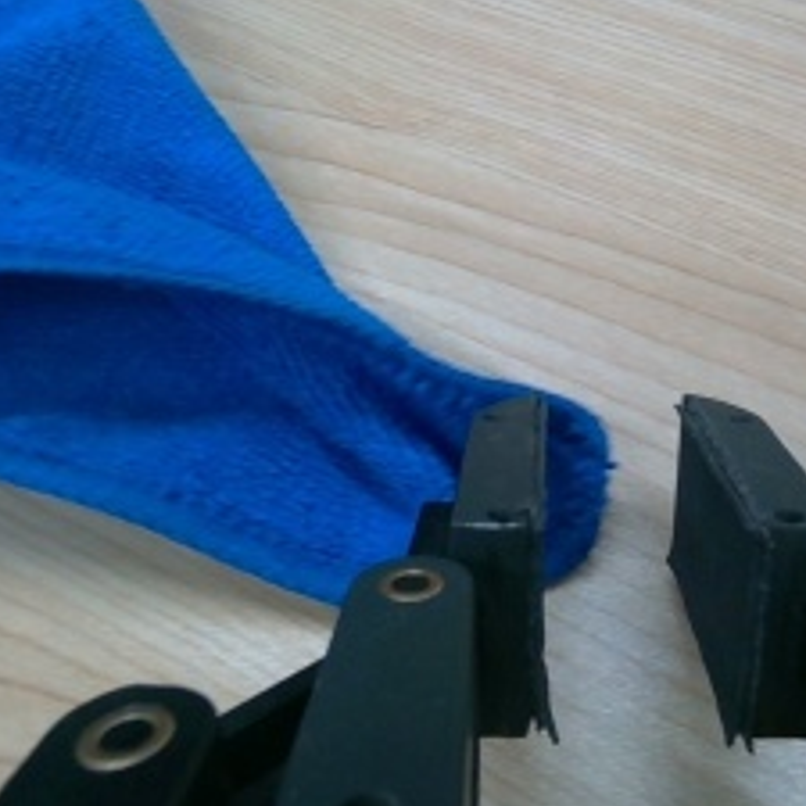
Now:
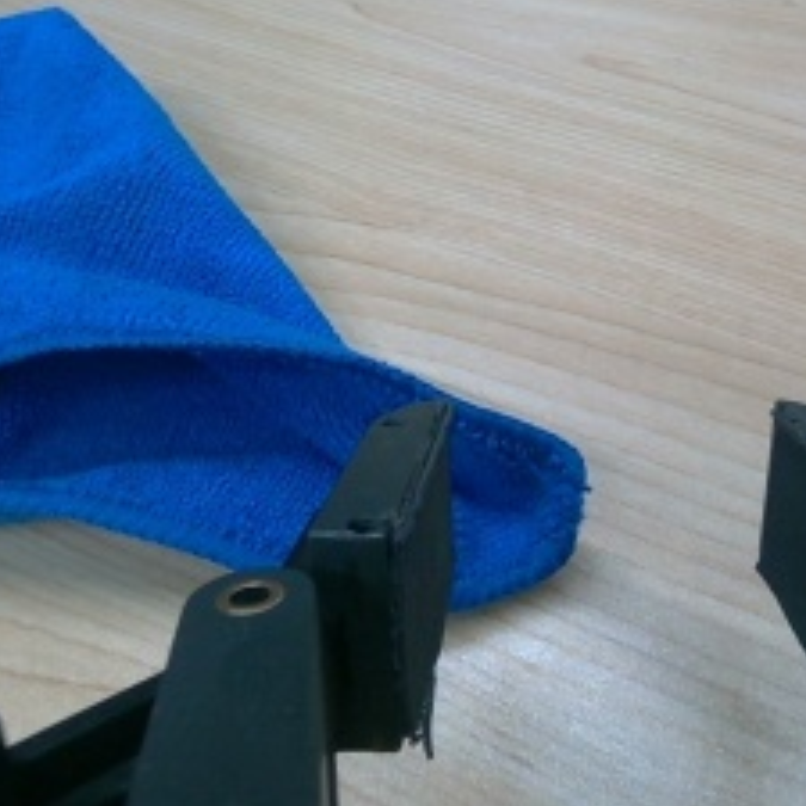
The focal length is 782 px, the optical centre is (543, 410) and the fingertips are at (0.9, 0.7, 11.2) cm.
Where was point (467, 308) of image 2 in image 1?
[478, 232]
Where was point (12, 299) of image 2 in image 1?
out of view
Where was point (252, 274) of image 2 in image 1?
[212, 175]
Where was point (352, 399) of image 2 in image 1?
[332, 345]
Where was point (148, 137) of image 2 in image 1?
out of view
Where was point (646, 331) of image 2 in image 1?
[695, 273]
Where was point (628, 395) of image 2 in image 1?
[669, 351]
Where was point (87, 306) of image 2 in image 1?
out of view
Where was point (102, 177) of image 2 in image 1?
[29, 44]
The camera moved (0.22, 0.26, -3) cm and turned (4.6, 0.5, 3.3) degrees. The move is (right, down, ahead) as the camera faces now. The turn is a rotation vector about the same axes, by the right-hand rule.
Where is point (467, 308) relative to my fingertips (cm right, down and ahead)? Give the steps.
Same point in image 1: (478, 232)
Lens distortion: small
Corrected for the turn = (478, 232) rotated by (-4.6, -0.5, -3.3) degrees = (464, 301)
Shift in y = 301 - 308 = -7 px, too small to triangulate
Depth by eye: about 18.2 cm
Right of the camera = (x - centre x) * depth / focal length = (467 - 543) * 18.2 / 782 = -1.8 cm
Down from the camera = (y - centre y) * depth / focal length = (308 - 410) * 18.2 / 782 = -2.4 cm
From the fingertips = (right, down, depth) - fingertips = (-1.8, -2.4, 18.2) - (0.9, 0.7, 11.2) = (-2.7, -3.1, 7.0) cm
Between the fingers? no
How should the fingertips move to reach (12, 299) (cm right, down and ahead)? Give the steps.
Same point in image 1: out of view, so can't triangulate
Depth by eye: about 16.5 cm
Right of the camera = (x - centre x) * depth / focal length = (12 - 543) * 16.5 / 782 = -11.2 cm
Down from the camera = (y - centre y) * depth / focal length = (299 - 410) * 16.5 / 782 = -2.3 cm
From the fingertips = (right, down, depth) - fingertips = (-11.2, -2.3, 16.5) - (0.9, 0.7, 11.2) = (-12.1, -3.0, 5.3) cm
Between the fingers? no
